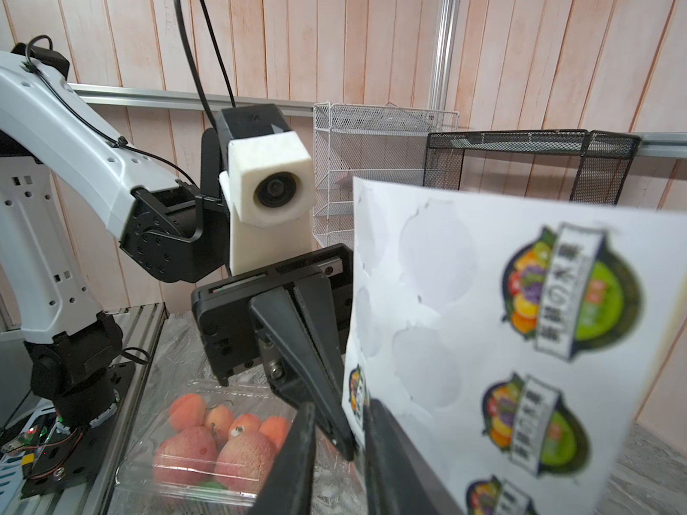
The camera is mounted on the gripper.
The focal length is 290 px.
In this photo, of the point at column 392, row 27 and the point at column 106, row 375, the more distant one is the point at column 392, row 27.
A string stretched from the point at column 106, row 375 to the point at column 660, row 486 would measure 73.9 cm.
Measured from the camera, the point at column 660, row 486 is 35.9 cm away.
Of the point at column 379, row 407 and the point at column 89, row 145, nearest the camera position is the point at column 379, row 407.
In this image, the depth of the point at column 77, row 280 is roughly 35.7 cm.
